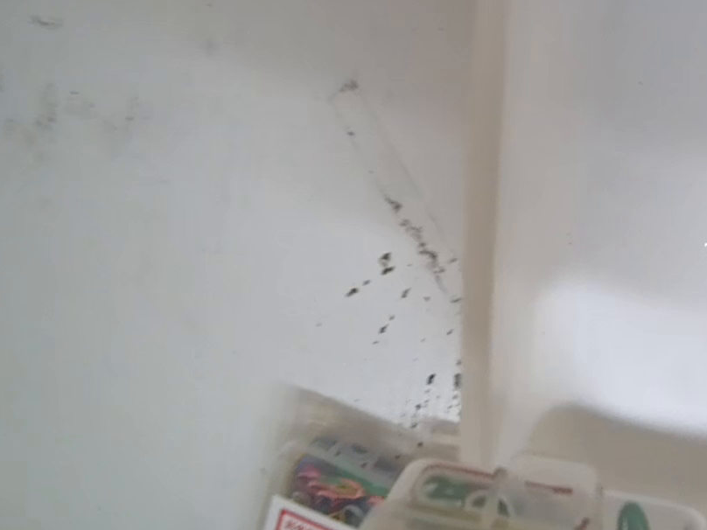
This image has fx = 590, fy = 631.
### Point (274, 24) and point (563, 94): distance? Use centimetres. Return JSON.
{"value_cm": 10.6}

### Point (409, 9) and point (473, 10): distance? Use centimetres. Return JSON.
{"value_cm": 2.3}

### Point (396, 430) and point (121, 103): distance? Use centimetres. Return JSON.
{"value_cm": 15.6}

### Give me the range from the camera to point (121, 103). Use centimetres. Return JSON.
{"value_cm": 25.8}

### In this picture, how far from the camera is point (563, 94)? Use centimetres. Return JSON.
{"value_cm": 18.9}

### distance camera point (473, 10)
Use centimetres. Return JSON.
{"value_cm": 19.9}

